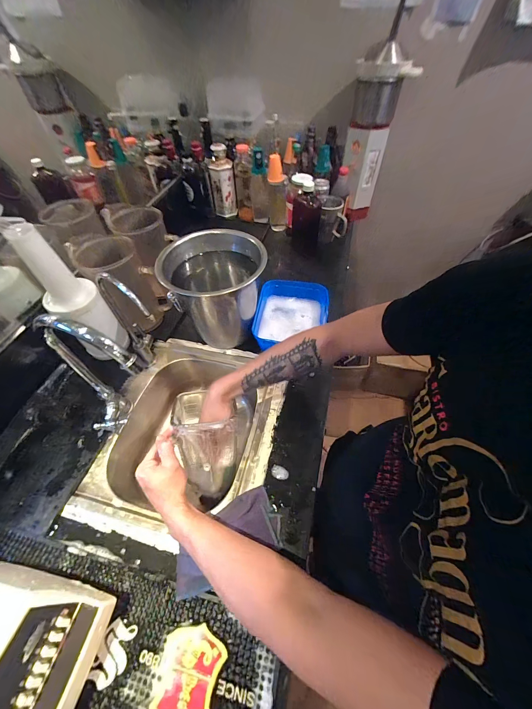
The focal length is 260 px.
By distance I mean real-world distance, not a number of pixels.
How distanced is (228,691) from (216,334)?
556mm

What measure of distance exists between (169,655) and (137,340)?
20.35 inches

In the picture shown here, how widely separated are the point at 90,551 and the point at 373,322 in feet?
1.88

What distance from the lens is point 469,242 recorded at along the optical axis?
4.120 ft

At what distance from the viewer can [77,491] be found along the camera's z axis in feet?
1.55

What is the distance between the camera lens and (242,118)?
88.9 centimetres

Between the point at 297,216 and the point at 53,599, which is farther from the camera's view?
the point at 297,216

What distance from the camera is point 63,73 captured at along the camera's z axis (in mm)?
1051

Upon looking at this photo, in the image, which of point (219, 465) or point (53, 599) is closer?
point (53, 599)

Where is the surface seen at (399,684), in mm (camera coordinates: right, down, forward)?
(97, 241, 192)

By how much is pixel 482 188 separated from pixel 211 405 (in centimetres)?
140.6

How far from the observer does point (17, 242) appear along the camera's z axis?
1.346ft

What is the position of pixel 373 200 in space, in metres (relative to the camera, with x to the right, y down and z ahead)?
(0.410, -0.587, 1.003)

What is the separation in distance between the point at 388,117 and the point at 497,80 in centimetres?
32.0

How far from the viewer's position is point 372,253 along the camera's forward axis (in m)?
1.18

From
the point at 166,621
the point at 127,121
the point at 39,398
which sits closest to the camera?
the point at 166,621

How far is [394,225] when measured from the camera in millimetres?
1142

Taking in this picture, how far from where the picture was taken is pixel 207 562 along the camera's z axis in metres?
0.32

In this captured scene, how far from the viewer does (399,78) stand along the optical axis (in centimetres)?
67.8

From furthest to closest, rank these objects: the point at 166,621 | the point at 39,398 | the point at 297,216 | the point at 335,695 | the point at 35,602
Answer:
the point at 297,216, the point at 39,398, the point at 166,621, the point at 35,602, the point at 335,695

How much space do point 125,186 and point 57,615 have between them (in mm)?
1343

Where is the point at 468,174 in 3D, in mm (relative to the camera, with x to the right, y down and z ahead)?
(792, -707, 1032)
